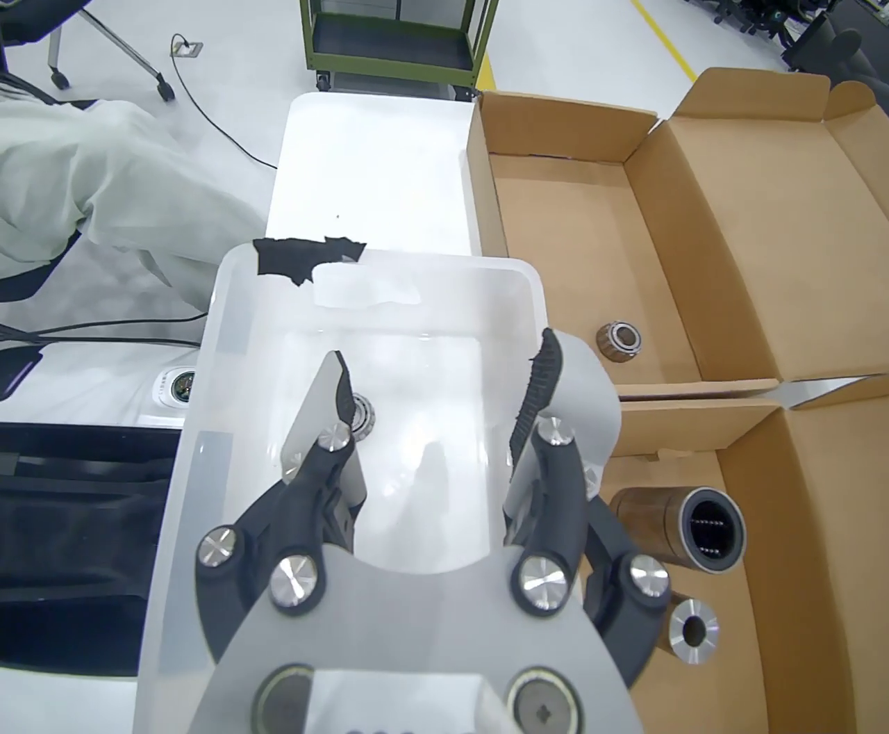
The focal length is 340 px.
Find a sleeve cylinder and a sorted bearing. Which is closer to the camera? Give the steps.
Sleeve cylinder: at (676, 529), depth: about 19.0 cm
Sorted bearing: at (619, 340), depth: about 29.4 cm
Comparison: 19.0 < 29.4
Closer to the camera: sleeve cylinder
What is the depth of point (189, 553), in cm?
15.1
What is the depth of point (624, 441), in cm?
24.8
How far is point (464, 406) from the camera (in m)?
0.276
